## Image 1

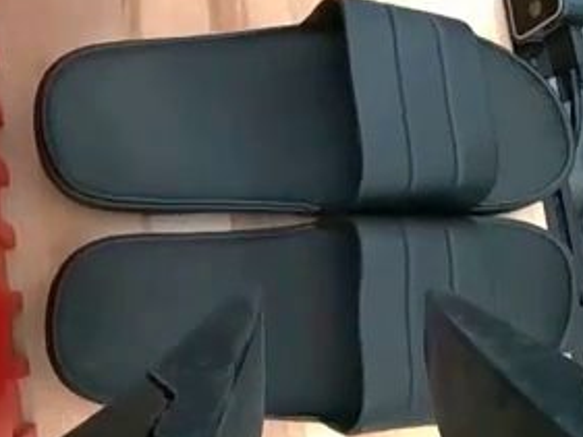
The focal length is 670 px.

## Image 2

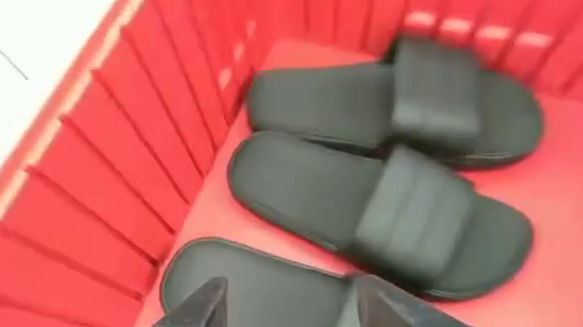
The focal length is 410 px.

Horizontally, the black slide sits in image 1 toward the left.
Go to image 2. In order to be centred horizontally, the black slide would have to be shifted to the left.
